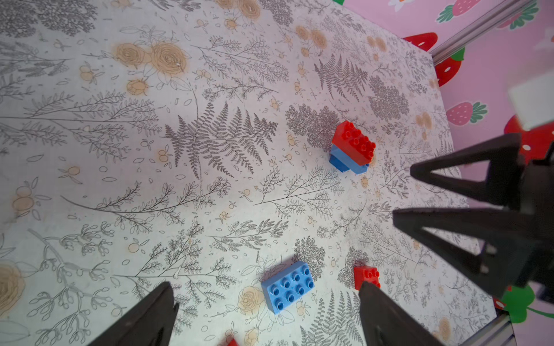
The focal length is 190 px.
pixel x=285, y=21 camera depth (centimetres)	35.5
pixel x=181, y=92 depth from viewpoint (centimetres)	24.7
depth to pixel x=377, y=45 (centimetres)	48.2
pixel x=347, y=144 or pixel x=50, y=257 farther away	pixel x=347, y=144
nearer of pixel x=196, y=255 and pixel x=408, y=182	pixel x=196, y=255
